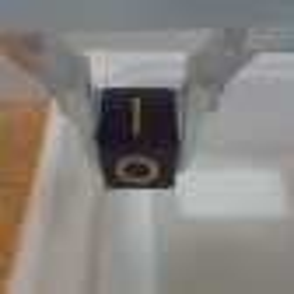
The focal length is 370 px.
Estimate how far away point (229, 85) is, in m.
0.31
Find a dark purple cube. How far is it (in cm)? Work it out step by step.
Pixel: (138, 138)
Endpoints: (96, 138), (176, 138)
Span in the image = 176 − 96 = 80 px
True span ≈ 3.9 cm
Depth = focal length × true span ÷ span in the image = 370 × 3.9 ÷ 80 = 18.0 cm
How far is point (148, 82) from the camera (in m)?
0.30
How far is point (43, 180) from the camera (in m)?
0.21
